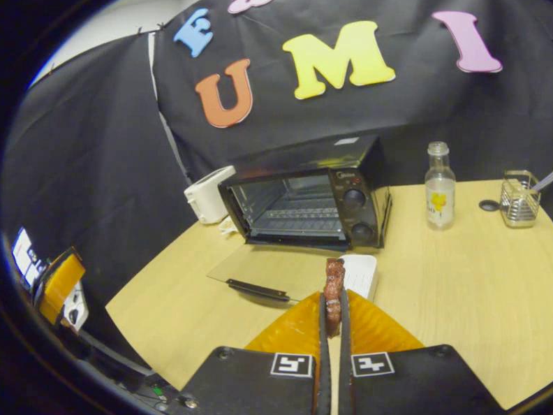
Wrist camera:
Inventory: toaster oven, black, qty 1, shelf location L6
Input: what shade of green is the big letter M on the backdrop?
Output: It's not green, it's yellow.
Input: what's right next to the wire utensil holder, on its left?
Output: A small dark round object is next to the holder, on its left.
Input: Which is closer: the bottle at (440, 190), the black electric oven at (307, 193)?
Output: the bottle
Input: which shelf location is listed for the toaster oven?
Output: L6
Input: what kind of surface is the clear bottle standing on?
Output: A light wood tabletop.
